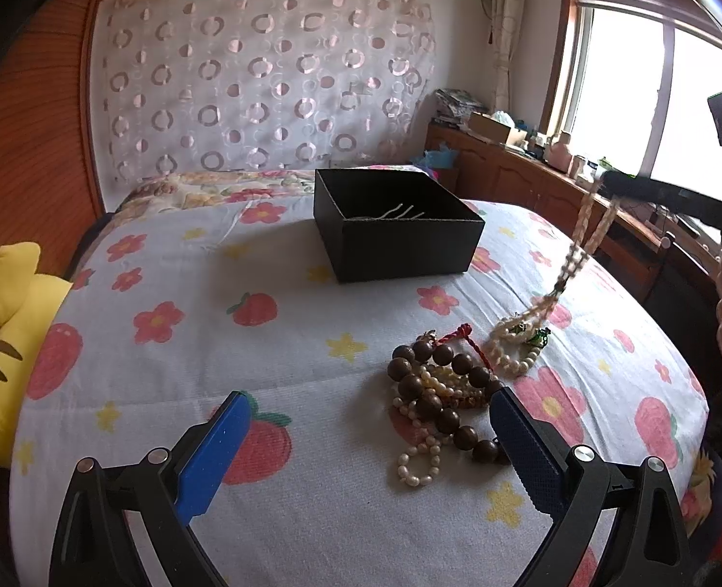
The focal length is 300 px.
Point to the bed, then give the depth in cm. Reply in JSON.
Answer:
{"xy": [284, 366], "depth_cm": 17.2}

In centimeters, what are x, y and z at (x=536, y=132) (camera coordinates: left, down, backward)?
(-115.5, -110.2, -153.4)

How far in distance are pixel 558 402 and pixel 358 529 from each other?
0.515ft

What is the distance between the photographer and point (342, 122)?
1.845 metres

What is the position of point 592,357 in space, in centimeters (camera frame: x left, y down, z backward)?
(-20.6, 5.5, -20.3)

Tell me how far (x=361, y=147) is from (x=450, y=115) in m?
0.715

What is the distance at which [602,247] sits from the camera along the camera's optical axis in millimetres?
1007

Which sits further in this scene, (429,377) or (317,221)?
(317,221)

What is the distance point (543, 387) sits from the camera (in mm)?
177

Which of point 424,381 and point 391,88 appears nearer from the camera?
point 424,381

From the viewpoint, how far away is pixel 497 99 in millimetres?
1653

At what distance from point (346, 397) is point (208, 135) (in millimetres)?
2052

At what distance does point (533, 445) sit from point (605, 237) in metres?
1.415

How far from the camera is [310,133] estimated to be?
1837 mm

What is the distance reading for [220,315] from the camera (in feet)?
0.650

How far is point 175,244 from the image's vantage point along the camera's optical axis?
26.5 cm

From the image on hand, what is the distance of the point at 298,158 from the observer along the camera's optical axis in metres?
1.923

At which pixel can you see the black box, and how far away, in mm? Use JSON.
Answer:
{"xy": [395, 220], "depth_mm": 215}

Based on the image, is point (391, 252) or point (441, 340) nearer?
point (441, 340)
